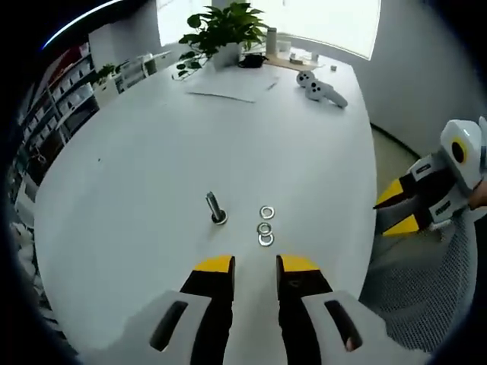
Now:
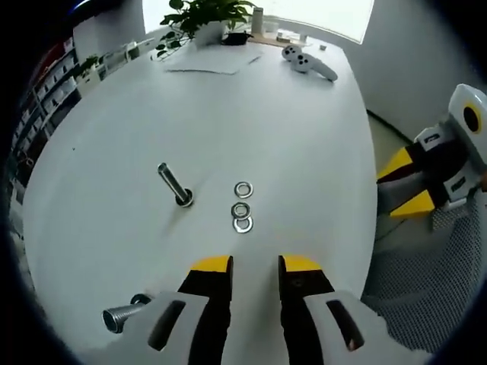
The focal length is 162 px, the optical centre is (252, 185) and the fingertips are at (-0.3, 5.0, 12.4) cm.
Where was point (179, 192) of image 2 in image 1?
[217, 212]
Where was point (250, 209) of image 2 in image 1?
[271, 228]
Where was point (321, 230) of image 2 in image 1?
[327, 244]
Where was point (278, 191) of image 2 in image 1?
[294, 213]
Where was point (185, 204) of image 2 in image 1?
[219, 222]
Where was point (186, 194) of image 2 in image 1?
[221, 214]
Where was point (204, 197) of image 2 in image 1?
[234, 216]
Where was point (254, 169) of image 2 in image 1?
[275, 194]
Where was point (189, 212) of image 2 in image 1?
[223, 229]
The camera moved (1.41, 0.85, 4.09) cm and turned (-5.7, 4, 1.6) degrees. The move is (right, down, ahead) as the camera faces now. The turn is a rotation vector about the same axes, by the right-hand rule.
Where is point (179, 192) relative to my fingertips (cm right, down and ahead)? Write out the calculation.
Same point in image 1: (217, 212)
Lens distortion: too large to triangulate
Estimated depth ≈ 13.6 cm
Right of the camera ≈ -6.6 cm
Down from the camera ≈ 0.7 cm
From the fingertips = (right, down, depth) − fingertips = (-6.6, 0.7, 13.6) − (-0.3, 5.0, 12.4) = (-6.3, -4.3, 1.2) cm
Would closing now pinch that exact spot? no
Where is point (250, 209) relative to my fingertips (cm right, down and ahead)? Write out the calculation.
Same point in image 1: (271, 228)
Lens distortion: too large to triangulate
Estimated depth ≈ 15.8 cm
Right of the camera = (x − centre x) × depth / focal length = (250 − 252) × 15.8 / 162 = -0.2 cm
Down from the camera = (y − centre y) × depth / focal length = (209 − 185) × 15.8 / 162 = 2.3 cm
From the fingertips = (right, down, depth) − fingertips = (-0.2, 2.3, 15.8) − (-0.3, 5.0, 12.4) = (0.1, -2.7, 3.4) cm
Would closing now pinch that exact spot? no
